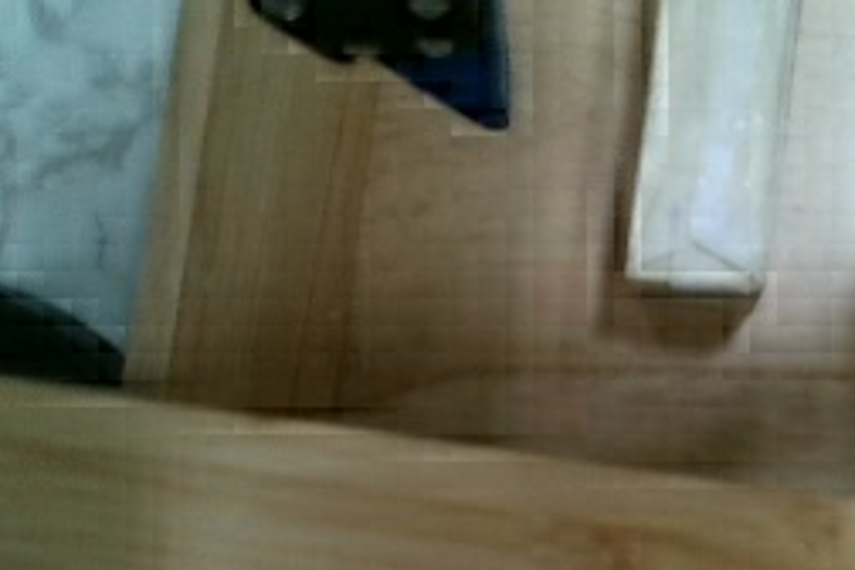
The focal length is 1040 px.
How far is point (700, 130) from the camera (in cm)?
22.9
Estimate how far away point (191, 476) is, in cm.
16.8
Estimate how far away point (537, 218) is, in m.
0.265
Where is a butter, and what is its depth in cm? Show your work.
Location: (707, 144)
Opposite edges: (643, 136), (771, 150)
Size in pixels = sqrt((771 - 643)**2 + (150 - 136)**2) = 129 px
Real size ~ 2.8 cm
Distance = focal length * real size / size in pixels = 1040 * 2.8 / 129 = 22.6 cm
